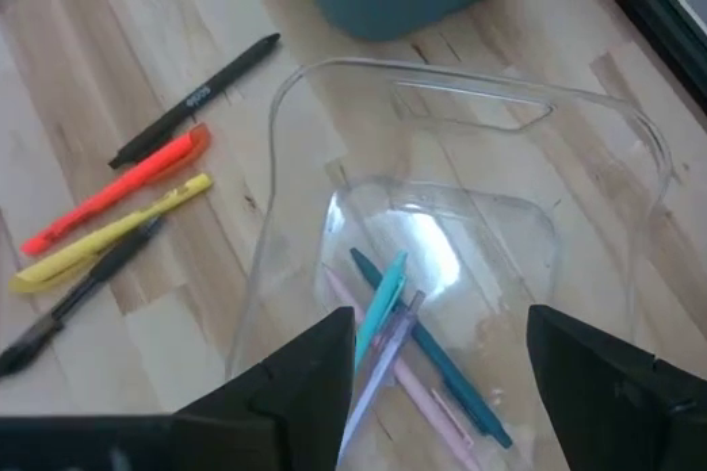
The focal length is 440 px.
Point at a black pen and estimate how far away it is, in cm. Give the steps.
Pixel: (156, 136)
Edge pixels: (114, 168), (279, 37)
Apparent size = sqrt((279 - 114)^2 + (168 - 37)^2) = 211 px
True size: about 14.4 cm
Depth = focal length * true size / apparent size = 440 * 14.4 / 211 = 30.0 cm
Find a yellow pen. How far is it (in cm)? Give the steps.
Pixel: (68, 261)
Edge pixels: (12, 291), (210, 184)
Apparent size = sqrt((210 - 12)^2 + (291 - 184)^2) = 225 px
True size: about 13.6 cm
Depth = focal length * true size / apparent size = 440 * 13.6 / 225 = 26.6 cm
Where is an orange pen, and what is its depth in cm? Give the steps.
Pixel: (179, 153)
Edge pixels: (21, 247), (209, 134)
Apparent size = sqrt((209 - 21)^2 + (247 - 134)^2) = 219 px
True size: about 13.7 cm
Depth = focal length * true size / apparent size = 440 * 13.7 / 219 = 27.5 cm
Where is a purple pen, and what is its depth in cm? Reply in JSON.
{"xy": [405, 313], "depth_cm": 25.5}
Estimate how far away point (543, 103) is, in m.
0.304
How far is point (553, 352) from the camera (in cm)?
9.1
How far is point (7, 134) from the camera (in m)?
0.297
